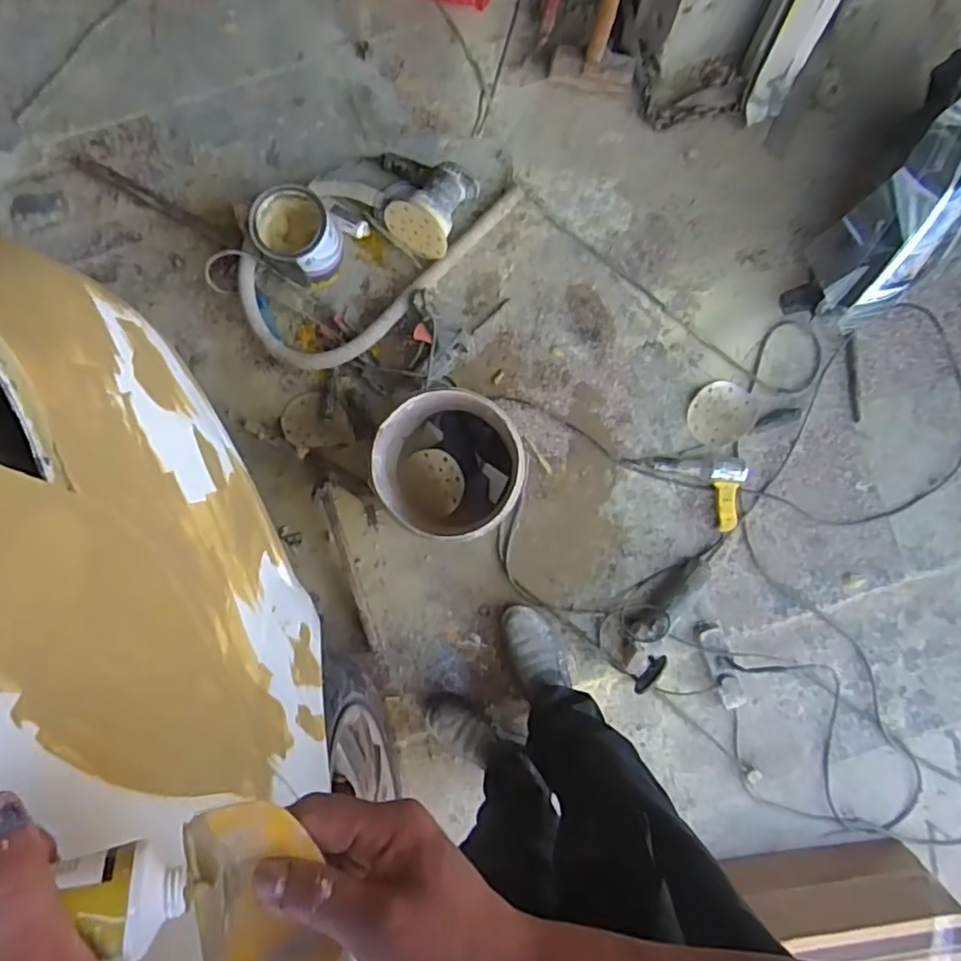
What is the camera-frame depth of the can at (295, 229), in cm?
125.4
